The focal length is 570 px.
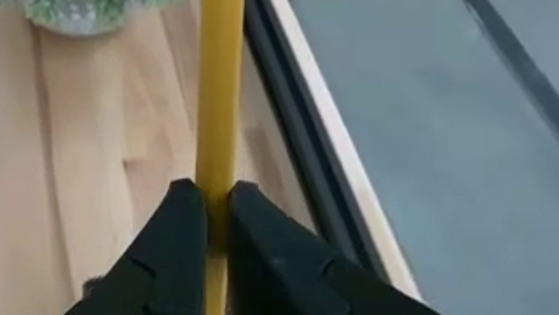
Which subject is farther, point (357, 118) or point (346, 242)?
point (357, 118)

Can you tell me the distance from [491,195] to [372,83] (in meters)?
0.38

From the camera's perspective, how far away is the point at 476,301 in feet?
4.16

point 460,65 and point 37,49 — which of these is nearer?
point 37,49

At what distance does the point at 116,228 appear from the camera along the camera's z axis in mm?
293

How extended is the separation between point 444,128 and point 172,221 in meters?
1.46

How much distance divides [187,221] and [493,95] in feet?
5.26

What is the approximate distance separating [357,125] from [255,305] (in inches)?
53.49

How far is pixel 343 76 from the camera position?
1497 millimetres

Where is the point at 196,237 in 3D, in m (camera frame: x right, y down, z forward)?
(-0.012, 0.011, 0.081)

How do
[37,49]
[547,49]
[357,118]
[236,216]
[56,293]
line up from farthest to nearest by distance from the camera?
[547,49] → [357,118] → [37,49] → [56,293] → [236,216]

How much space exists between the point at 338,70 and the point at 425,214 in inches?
16.38

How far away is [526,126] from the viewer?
1.55m

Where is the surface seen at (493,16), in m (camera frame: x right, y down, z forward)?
(0.609, -0.411, 1.748)

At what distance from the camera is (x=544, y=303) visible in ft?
4.29

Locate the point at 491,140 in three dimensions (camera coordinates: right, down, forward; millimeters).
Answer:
(507, -45, 1502)

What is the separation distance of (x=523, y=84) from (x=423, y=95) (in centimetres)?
29.7

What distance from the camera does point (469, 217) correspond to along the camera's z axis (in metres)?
1.37

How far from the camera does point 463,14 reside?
1719mm

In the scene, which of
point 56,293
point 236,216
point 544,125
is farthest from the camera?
point 544,125

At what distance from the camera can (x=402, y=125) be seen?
1.46 meters

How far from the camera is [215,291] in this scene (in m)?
0.10

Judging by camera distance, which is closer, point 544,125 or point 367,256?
point 367,256
